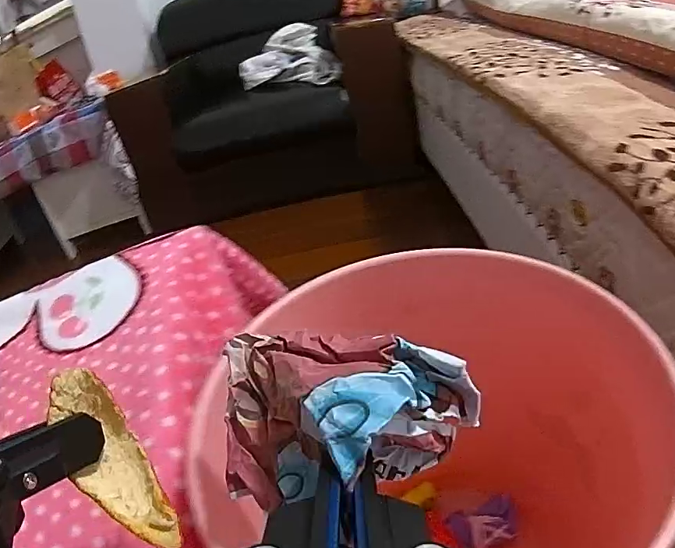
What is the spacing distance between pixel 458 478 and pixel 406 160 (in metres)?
1.239

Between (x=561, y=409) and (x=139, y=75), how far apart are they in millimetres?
2054

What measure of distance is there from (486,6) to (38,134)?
1.447 meters

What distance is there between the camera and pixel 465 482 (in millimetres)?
355

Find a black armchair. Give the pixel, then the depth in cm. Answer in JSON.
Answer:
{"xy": [260, 122], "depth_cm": 137.4}

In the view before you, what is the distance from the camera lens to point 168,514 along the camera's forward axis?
0.462 ft

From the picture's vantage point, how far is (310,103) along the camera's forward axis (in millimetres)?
1365

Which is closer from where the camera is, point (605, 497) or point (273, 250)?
point (605, 497)

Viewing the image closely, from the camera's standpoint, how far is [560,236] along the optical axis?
61.7cm

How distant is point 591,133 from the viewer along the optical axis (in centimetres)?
48.4

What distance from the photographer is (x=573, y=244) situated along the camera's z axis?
0.579m

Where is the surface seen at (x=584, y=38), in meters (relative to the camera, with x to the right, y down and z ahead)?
(0.476, -0.487, 0.780)

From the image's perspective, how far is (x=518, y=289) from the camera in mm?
261

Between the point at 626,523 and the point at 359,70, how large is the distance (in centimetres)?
134.3

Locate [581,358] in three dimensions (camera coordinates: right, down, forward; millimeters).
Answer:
(138, 44, 243)

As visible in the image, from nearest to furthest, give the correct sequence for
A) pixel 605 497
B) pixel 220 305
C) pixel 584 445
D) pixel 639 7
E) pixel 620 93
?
pixel 605 497 → pixel 584 445 → pixel 220 305 → pixel 620 93 → pixel 639 7

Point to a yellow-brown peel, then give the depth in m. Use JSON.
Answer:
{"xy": [120, 463], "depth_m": 0.144}

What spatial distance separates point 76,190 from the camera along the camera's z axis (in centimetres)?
151.2

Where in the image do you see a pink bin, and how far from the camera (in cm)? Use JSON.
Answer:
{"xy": [623, 378], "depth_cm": 21.1}

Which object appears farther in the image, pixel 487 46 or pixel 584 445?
pixel 487 46
